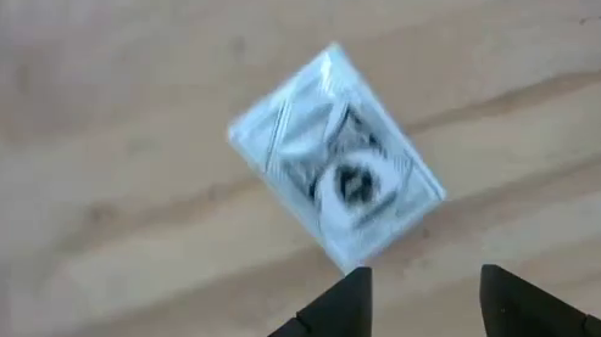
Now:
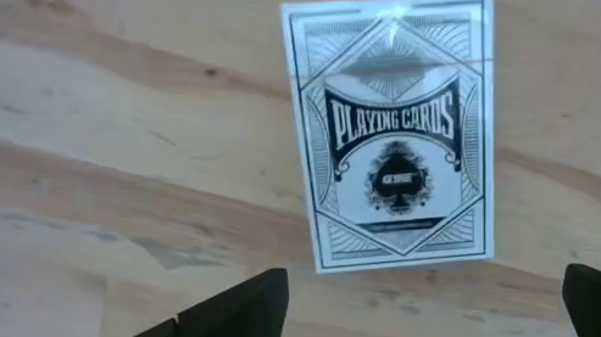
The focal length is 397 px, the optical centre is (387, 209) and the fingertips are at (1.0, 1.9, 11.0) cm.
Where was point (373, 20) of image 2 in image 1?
[278, 105]
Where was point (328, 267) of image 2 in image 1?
[351, 265]
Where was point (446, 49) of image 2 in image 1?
[330, 93]
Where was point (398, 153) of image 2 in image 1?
[342, 171]
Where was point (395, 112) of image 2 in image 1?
[327, 147]
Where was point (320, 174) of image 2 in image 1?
[308, 214]
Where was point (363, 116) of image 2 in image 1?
[310, 162]
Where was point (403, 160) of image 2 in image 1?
[348, 172]
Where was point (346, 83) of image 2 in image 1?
[289, 147]
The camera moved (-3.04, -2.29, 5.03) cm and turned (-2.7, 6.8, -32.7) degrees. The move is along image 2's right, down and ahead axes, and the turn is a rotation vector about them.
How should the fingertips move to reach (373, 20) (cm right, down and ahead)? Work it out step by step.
Same point in image 1: (278, 105)
Lens distortion: small
With the camera's turn undone = (278, 105) rotated by (2.7, -6.8, 32.7) degrees = (310, 24)
Disparity in x = 310 - 373 = -63 px
Pixels from centre = 310 - 387 = -77 px
Depth = (focal length * move right - pixels from centre * move ahead) / disparity = (397 * (-3.04) - (-77) * 5.03) / (-63) = (-1206.88 - (-387.31)) / (-63) = -819.57 / (-63) = 13.0 cm
Right of the camera = (x - centre x) * depth / focal length = (373 - 387) * 13.0 / 397 = -0.5 cm
Down from the camera = (y - centre y) * depth / focal length = (20 - 209) * 13.0 / 397 = -6.2 cm
From the fingertips = (right, down, depth) - fingertips = (-0.5, -6.2, 13.0) - (1.0, 1.9, 11.0) = (-1.5, -8.1, 2.0) cm
Between the fingers? no
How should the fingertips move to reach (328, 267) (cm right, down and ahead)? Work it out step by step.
Same point in image 1: (351, 265)
Lens distortion: small
With the camera's turn undone = (351, 265) rotated by (2.7, -6.8, 32.7) degrees = (286, 206)
Disparity in y = 206 - 267 = -61 px
Pixels from centre = 206 - 209 = -3 px
Depth = (focal length * move down - pixels from centre * move ahead) / disparity = (397 * (-2.29) - (-3) * 5.03) / (-61) = (-909.13 - (-15.09)) / (-61) = -894.04 / (-61) = 14.7 cm
Right of the camera = (x - centre x) * depth / focal length = (328 - 387) * 14.7 / 397 = -2.2 cm
Down from the camera = (y - centre y) * depth / focal length = (267 - 209) * 14.7 / 397 = 2.1 cm
From the fingertips = (right, down, depth) - fingertips = (-2.2, 2.1, 14.7) - (1.0, 1.9, 11.0) = (-3.2, 0.2, 3.7) cm
Between the fingers? no
